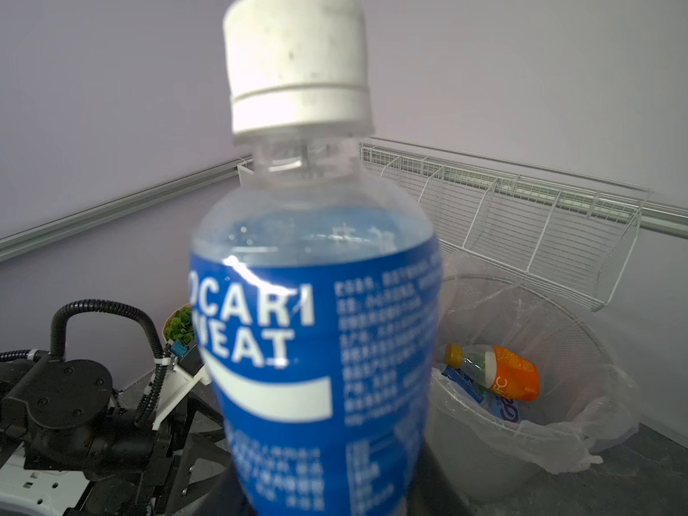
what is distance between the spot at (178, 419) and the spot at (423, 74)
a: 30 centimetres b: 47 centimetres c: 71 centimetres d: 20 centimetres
c
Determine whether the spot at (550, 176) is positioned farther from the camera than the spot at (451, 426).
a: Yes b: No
a
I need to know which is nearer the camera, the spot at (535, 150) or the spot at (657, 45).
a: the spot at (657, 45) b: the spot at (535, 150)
a
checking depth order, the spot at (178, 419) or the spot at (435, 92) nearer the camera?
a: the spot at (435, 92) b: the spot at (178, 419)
b
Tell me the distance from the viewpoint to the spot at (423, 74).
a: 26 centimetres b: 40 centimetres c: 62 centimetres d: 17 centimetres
c
